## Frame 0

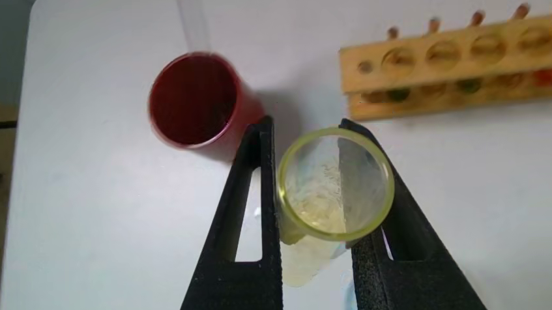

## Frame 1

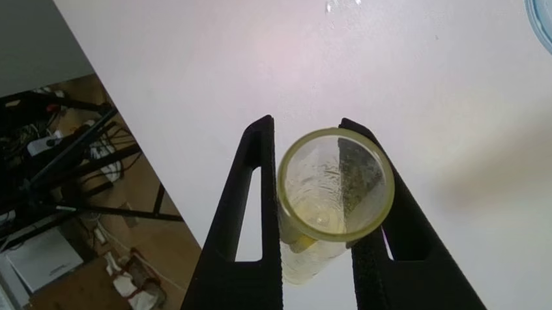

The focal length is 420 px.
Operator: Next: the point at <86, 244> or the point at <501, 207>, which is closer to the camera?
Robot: The point at <501, 207> is nearer.
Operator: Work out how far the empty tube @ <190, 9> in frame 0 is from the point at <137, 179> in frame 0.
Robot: Roughly 21 centimeters.
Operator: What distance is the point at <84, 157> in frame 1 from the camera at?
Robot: That's 194 centimeters.
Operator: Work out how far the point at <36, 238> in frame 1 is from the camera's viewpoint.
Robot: Approximately 239 centimeters.
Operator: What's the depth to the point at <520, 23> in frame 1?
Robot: I'd say 22 centimeters.
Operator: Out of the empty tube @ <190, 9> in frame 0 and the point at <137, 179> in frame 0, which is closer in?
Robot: Closer: the empty tube @ <190, 9> in frame 0
